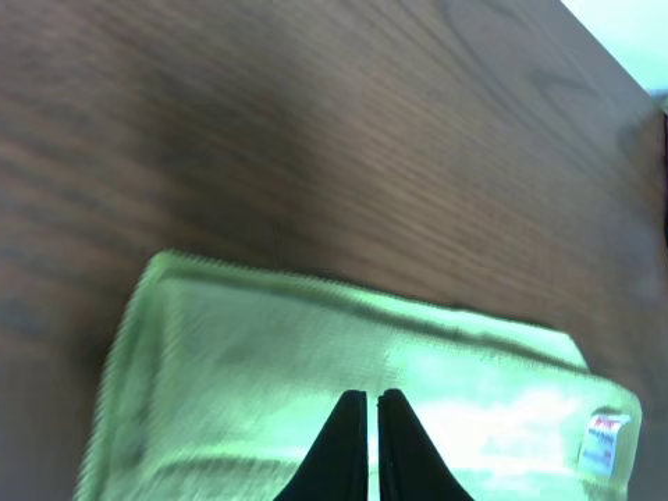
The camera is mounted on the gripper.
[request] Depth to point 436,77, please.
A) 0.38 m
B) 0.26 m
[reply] B) 0.26 m
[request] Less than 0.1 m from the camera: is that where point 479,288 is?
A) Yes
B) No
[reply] B) No
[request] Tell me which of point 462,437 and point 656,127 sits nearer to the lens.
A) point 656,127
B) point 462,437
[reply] B) point 462,437
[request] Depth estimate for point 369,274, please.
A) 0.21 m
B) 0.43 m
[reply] A) 0.21 m
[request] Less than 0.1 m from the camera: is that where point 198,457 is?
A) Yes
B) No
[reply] B) No
